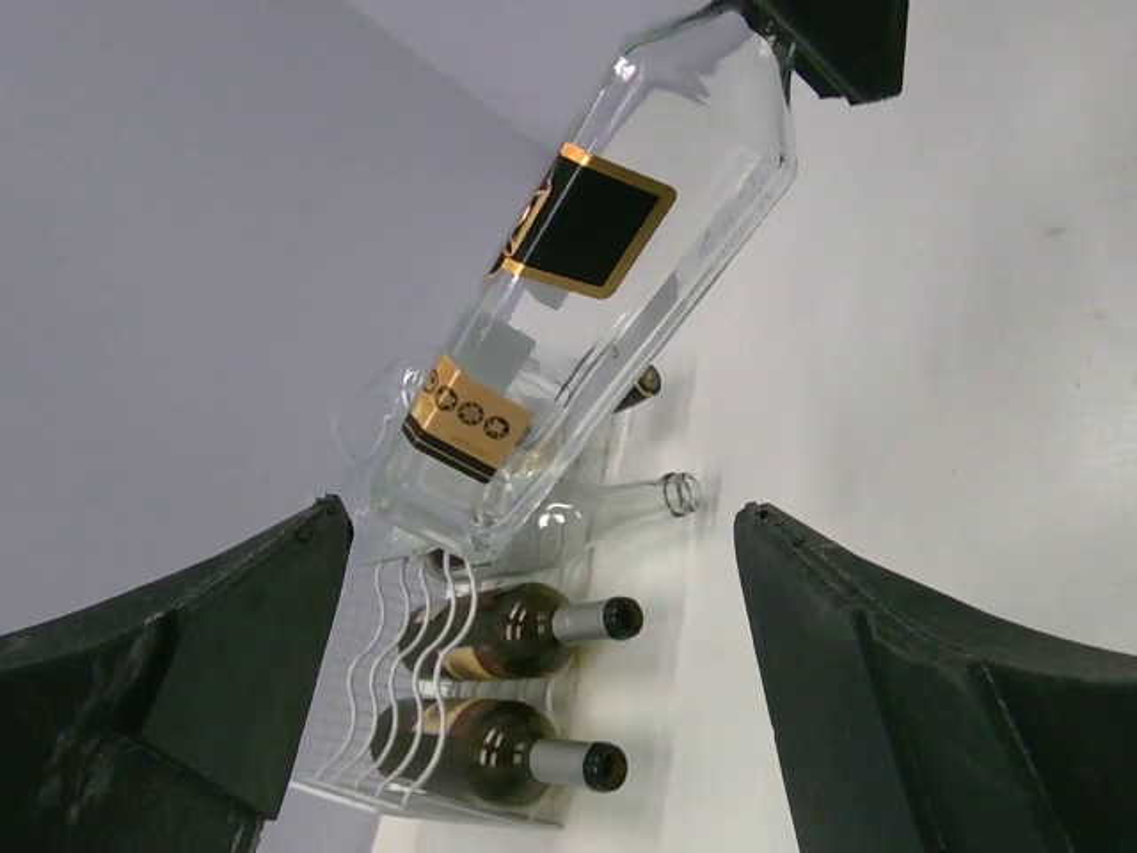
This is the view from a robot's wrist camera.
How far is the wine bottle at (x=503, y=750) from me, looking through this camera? about 48 centimeters
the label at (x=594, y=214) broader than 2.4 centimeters yes
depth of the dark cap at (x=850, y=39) about 20 centimeters
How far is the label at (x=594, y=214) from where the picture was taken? about 21 centimeters
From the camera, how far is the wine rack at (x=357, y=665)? about 73 centimeters
